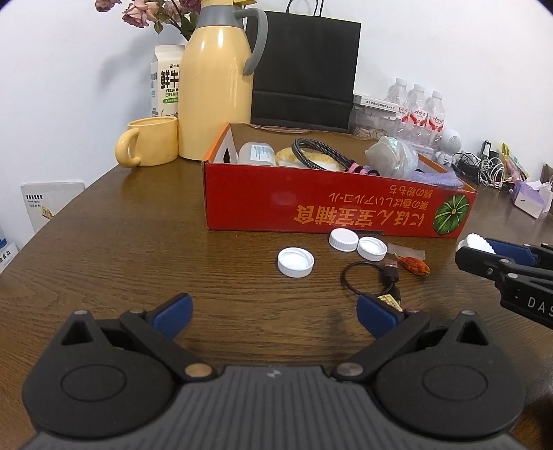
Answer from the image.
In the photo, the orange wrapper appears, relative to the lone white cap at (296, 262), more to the right.
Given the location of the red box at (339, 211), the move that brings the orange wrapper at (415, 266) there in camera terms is 7.0cm left, 5.2cm up and 3.2cm forward.
